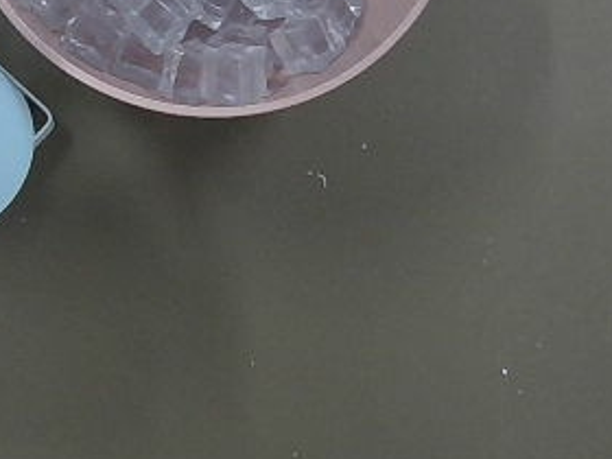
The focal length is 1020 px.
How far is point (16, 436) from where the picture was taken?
17.75 inches

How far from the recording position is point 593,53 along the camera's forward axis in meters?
0.51

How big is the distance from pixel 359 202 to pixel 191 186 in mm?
80

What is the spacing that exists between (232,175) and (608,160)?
18.5 centimetres

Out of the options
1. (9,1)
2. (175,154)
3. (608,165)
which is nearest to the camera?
(9,1)

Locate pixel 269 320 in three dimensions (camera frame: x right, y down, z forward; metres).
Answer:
(-0.017, 0.042, 0.475)

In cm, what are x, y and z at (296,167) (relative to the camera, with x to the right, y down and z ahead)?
(-0.5, -3.0, 48.3)

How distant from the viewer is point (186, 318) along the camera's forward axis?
1.537 feet

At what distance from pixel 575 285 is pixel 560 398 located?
0.05 m

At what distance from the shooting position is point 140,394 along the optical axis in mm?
462

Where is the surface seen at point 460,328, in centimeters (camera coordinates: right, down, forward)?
(7.2, 4.7, 49.1)

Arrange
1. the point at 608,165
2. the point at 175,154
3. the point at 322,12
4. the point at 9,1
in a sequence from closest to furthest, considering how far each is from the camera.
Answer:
the point at 9,1, the point at 322,12, the point at 175,154, the point at 608,165

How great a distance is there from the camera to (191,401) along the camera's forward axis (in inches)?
18.33

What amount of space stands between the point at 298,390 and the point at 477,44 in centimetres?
18.9

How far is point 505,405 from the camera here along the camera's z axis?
49.2 centimetres

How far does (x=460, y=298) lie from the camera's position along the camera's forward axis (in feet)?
1.61

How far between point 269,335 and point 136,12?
16.0cm

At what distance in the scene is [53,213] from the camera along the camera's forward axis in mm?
461

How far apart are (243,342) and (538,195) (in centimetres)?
16.0

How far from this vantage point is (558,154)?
506mm

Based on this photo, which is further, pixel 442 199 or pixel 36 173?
pixel 442 199

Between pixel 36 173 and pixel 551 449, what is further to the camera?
pixel 551 449

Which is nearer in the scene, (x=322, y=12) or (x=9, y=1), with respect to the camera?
(x=9, y=1)
